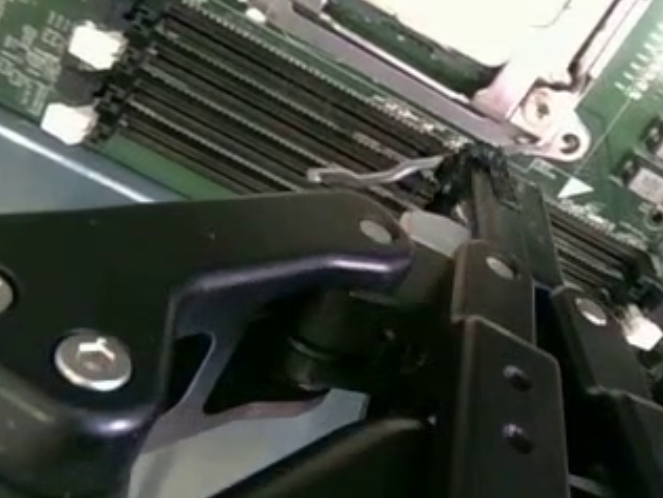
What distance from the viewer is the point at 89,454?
0.240ft

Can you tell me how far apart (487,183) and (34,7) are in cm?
11.9

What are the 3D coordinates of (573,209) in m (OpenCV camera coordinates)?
(0.063, -0.010, 0.212)

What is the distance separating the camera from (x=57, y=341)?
0.254ft

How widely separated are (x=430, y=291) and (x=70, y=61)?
0.377ft

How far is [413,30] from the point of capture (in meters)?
0.187

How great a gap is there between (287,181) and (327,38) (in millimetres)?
39

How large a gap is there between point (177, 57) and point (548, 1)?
8.6 cm

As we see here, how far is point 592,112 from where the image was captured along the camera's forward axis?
0.198m

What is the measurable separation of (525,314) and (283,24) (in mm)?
109

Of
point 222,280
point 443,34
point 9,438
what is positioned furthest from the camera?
point 443,34

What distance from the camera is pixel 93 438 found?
0.237ft

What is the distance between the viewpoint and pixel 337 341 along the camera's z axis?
0.366ft

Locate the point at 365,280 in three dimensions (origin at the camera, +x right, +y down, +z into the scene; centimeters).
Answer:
(0.5, 0.4, 11.0)

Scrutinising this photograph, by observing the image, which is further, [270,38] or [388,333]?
[270,38]

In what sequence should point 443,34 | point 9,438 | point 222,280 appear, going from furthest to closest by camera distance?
point 443,34, point 222,280, point 9,438

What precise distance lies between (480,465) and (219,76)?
0.478 feet

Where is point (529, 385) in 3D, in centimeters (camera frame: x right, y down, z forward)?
(2.3, 1.6, 9.3)

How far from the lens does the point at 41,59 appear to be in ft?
0.692

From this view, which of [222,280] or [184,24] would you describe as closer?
[222,280]

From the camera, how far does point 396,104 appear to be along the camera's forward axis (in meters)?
0.203

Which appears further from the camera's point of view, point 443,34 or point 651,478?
point 443,34

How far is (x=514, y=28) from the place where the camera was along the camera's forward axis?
0.604 ft
